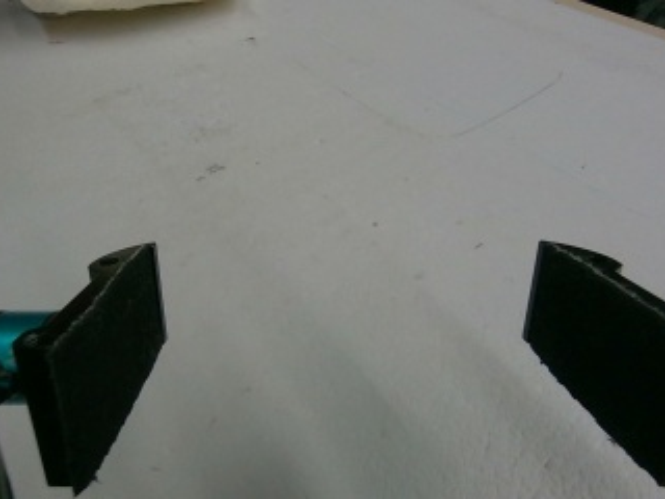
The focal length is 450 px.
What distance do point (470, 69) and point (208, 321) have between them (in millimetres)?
241

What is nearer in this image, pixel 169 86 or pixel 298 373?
pixel 298 373

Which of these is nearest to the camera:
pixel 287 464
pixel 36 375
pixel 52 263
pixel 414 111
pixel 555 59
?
pixel 36 375

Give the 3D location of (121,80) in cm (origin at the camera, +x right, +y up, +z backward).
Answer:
(-13.0, 10.5, -26.8)

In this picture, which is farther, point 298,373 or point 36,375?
point 298,373

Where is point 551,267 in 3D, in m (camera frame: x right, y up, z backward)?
(0.044, -0.004, -0.095)

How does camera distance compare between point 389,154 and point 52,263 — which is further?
point 389,154

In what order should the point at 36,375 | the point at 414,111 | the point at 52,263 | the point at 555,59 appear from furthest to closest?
the point at 555,59, the point at 414,111, the point at 52,263, the point at 36,375

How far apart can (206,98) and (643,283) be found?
232mm

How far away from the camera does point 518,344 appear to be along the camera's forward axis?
0.164 m

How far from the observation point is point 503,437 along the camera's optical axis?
0.141 meters

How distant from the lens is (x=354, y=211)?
203 mm

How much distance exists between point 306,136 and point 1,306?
159 millimetres

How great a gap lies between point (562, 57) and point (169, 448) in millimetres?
340

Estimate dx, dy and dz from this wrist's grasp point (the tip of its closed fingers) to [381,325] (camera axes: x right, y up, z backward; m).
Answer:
(0.018, -0.021, -0.052)

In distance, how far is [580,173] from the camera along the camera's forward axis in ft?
0.766

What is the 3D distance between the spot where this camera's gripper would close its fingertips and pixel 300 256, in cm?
7.2

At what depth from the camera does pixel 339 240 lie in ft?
0.627

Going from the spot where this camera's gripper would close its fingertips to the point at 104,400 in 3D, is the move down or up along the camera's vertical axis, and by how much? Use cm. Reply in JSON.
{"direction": "down", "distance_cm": 1.9}

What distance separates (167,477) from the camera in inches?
4.93

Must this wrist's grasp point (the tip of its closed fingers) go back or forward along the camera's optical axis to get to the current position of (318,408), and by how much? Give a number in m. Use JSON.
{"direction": "forward", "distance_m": 0.030}

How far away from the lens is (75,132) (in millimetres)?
231

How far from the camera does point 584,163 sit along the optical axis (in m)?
0.240

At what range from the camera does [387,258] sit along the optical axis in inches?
7.33

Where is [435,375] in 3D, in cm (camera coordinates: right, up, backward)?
(3.4, -4.2, -15.3)

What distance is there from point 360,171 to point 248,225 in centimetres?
6.4

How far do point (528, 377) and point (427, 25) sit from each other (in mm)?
282
